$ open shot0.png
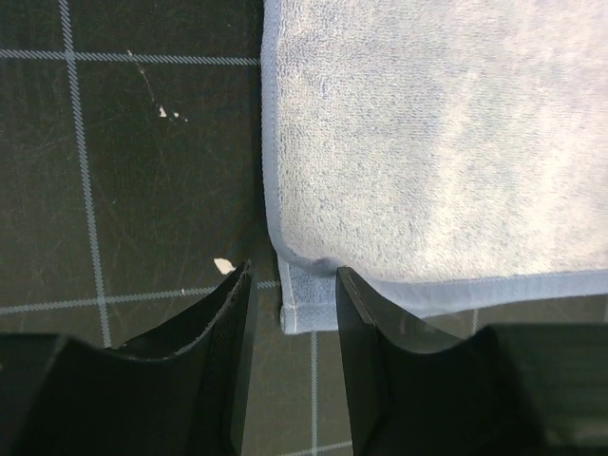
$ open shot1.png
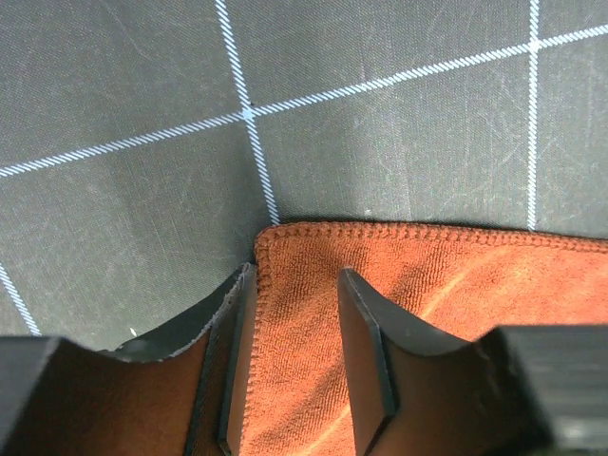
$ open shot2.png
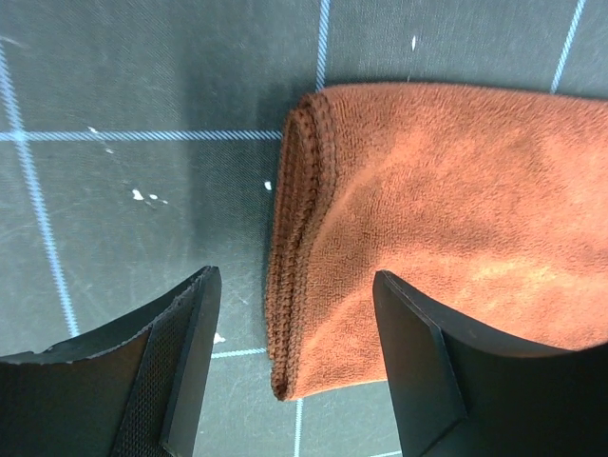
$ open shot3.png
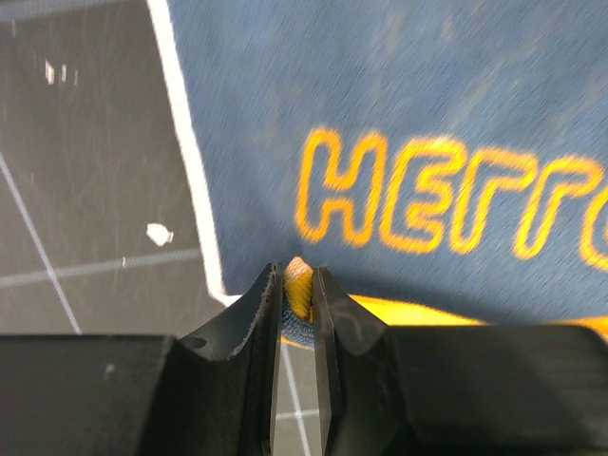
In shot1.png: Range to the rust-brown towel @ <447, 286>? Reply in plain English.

Measured from the camera, the rust-brown towel @ <447, 286> is 16.7 cm away.

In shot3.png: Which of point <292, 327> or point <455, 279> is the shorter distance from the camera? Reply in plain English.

Checking point <292, 327> against point <455, 279>, the one with less depth is point <292, 327>.

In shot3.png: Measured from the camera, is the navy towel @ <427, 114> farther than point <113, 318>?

No.

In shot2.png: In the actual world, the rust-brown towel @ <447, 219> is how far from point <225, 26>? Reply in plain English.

The real-world distance between the rust-brown towel @ <447, 219> and point <225, 26> is approximately 11.3 cm.

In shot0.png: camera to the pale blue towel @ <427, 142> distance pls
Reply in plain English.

The image puts the pale blue towel @ <427, 142> at a depth of 19.9 cm.

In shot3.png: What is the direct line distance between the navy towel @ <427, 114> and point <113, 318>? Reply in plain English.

The segment joining the navy towel @ <427, 114> and point <113, 318> has a length of 17.9 cm.

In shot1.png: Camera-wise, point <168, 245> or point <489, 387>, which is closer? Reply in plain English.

Looking at point <168, 245> and point <489, 387>, the camera sits closer to point <489, 387>.

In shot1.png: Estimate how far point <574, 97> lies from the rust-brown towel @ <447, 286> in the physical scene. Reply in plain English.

The direct distance between the rust-brown towel @ <447, 286> and point <574, 97> works out to 9.1 cm.

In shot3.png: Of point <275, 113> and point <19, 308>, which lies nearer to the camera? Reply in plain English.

Between point <275, 113> and point <19, 308>, the one closer to the camera is point <275, 113>.

